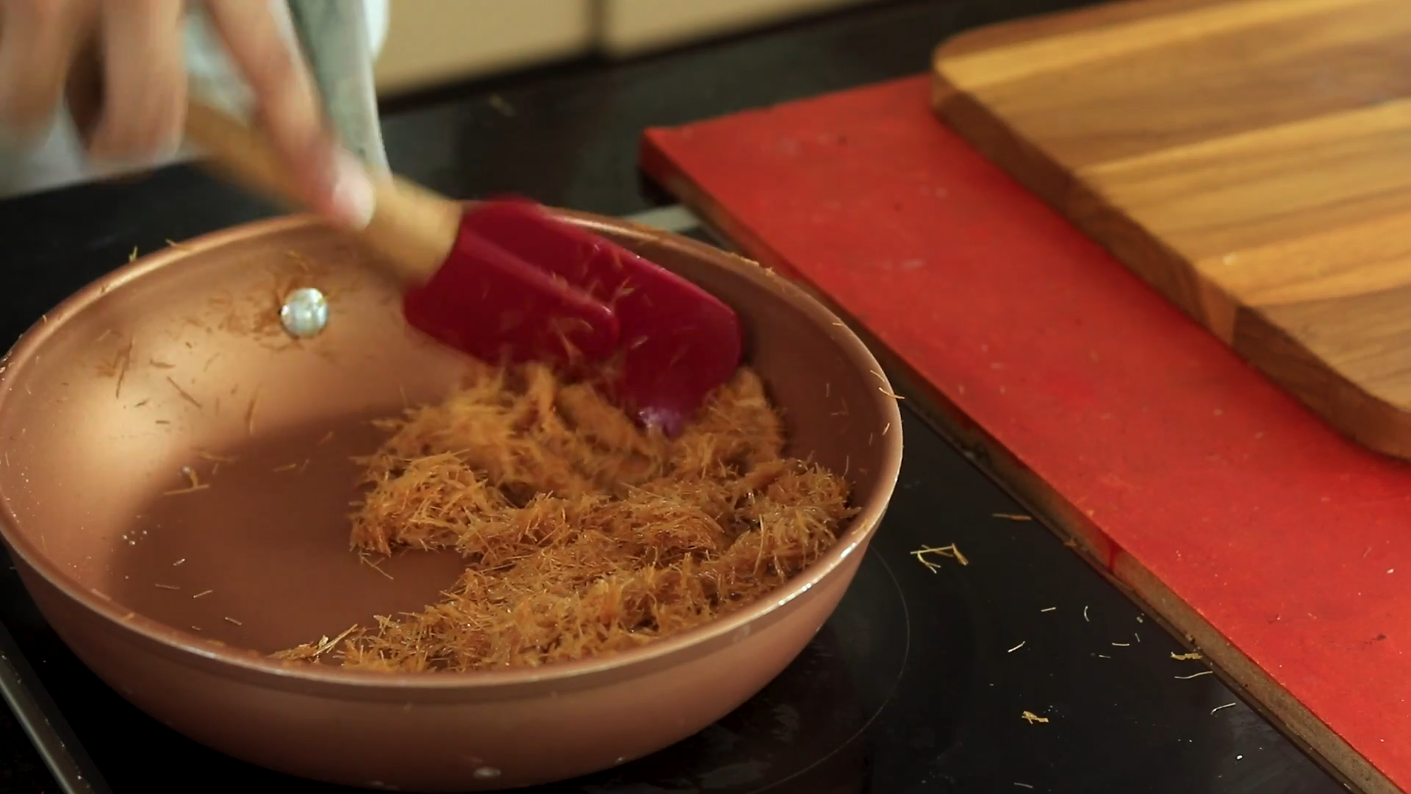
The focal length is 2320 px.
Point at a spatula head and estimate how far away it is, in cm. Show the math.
Location: (639, 304)
Edge pixels: (490, 202), (719, 386)
Apparent span = √((719 − 490)² + (386 − 202)²) = 294 px
True span ≈ 8.4 cm
Distance from the camera = focal length × true span ÷ apparent span = 2320 × 8.4 ÷ 294 = 66.3 cm
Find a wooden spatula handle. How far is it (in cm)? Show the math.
Location: (395, 211)
Edge pixels: (187, 126), (449, 248)
Apparent span = √((449 − 187)² + (248 − 126)²) = 289 px
True span ≈ 7.9 cm
Distance from the camera = focal length × true span ÷ apparent span = 2320 × 7.9 ÷ 289 = 63.4 cm
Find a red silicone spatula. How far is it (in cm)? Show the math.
Location: (525, 284)
Edge pixels: (187, 131), (728, 378)
Apparent span = √((728 − 187)² + (378 − 131)²) = 595 px
True span ≈ 17.1 cm
Distance from the camera = focal length × true span ÷ apparent span = 2320 × 17.1 ÷ 595 = 66.7 cm
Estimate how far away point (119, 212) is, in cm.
77.2
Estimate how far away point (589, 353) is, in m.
0.678
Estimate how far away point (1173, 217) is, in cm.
76.0
